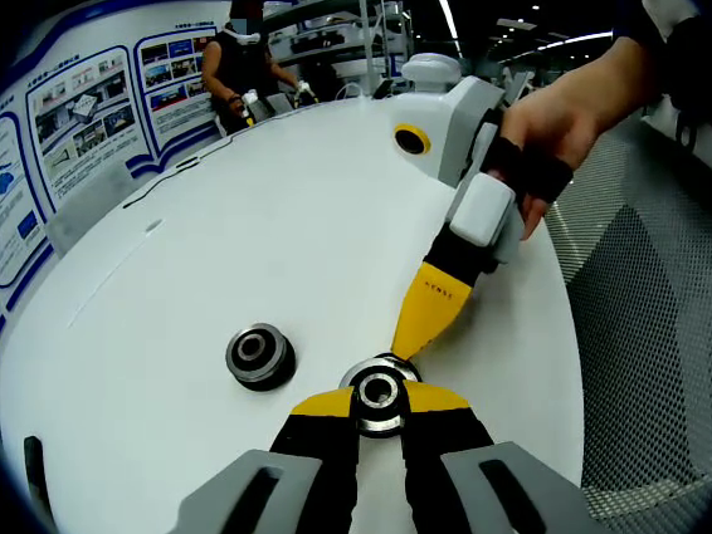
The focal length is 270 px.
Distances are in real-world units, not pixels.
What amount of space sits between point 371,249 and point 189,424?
0.208 meters

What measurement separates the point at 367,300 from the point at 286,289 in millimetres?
71

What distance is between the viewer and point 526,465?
0.138ft

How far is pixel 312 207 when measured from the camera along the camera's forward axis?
0.319m

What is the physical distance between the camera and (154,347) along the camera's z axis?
7.22 inches

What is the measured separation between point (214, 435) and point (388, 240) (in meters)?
0.215

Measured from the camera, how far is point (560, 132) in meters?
0.119

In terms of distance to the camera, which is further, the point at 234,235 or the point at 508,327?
the point at 234,235

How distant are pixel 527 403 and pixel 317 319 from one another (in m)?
0.151

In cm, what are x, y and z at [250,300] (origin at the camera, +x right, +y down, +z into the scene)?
(-8.9, 2.9, 21.3)

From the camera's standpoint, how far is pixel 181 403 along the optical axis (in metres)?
0.143

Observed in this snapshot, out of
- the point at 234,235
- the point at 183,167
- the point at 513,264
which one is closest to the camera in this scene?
the point at 513,264

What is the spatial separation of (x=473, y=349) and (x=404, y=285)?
74 millimetres

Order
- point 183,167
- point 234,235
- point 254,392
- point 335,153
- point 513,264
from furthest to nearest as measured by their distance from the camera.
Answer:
point 183,167 > point 335,153 > point 234,235 > point 513,264 > point 254,392

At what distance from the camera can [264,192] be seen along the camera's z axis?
1.272 feet

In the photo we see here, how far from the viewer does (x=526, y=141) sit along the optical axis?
12.5 cm

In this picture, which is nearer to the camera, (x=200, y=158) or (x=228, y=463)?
(x=228, y=463)

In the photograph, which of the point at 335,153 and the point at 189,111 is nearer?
the point at 335,153

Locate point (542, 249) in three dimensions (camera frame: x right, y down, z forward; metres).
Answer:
(0.175, -0.017, 0.207)

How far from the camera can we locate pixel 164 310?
218 mm

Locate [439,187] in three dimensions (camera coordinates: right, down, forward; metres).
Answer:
(0.106, -0.102, 0.319)

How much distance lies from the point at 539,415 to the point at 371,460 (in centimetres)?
9.7

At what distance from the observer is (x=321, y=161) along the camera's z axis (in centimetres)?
45.9
